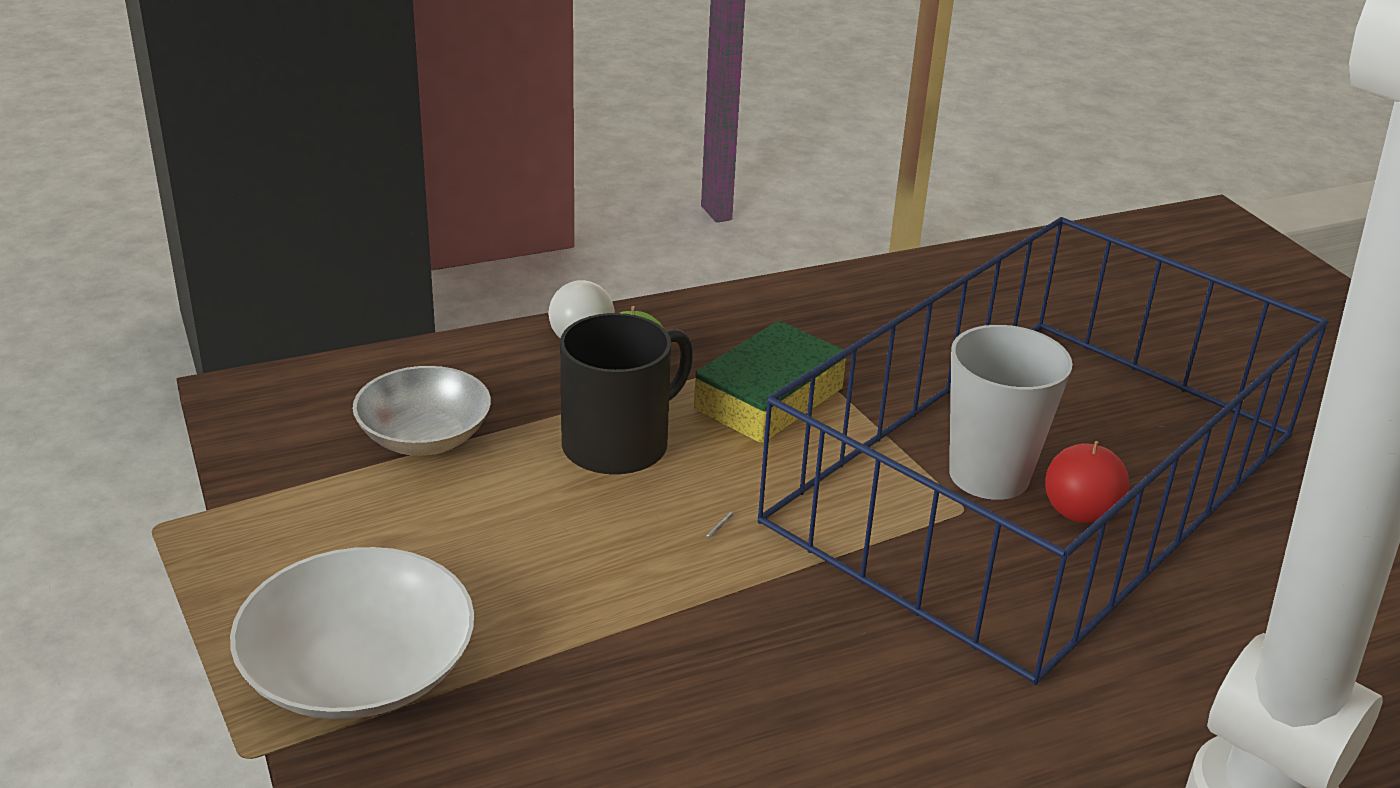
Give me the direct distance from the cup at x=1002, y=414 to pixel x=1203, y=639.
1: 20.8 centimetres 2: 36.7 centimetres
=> 1
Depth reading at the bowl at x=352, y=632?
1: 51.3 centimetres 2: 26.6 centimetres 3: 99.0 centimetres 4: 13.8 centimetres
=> 3
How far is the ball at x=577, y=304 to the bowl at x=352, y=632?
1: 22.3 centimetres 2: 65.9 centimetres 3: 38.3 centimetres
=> 3
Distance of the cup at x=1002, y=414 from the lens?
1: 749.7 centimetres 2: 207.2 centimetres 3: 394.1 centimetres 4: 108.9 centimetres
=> 4
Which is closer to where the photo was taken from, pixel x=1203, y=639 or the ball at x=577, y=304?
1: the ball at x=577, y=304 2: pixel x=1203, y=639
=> 2
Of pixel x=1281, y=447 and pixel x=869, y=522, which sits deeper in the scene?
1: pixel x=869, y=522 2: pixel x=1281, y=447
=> 2
